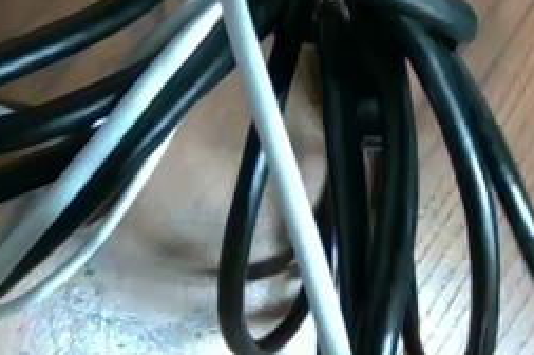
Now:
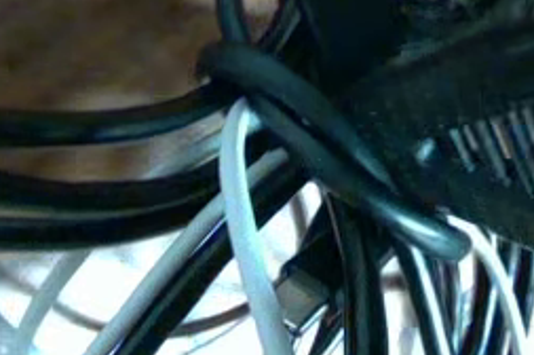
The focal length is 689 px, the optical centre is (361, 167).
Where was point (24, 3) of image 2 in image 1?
out of view
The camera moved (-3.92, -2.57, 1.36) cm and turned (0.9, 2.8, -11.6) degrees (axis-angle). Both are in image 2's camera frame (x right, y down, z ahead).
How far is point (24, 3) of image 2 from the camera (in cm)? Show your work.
Match in image 1: out of view, so can't triangulate
Depth ≈ 11.9 cm
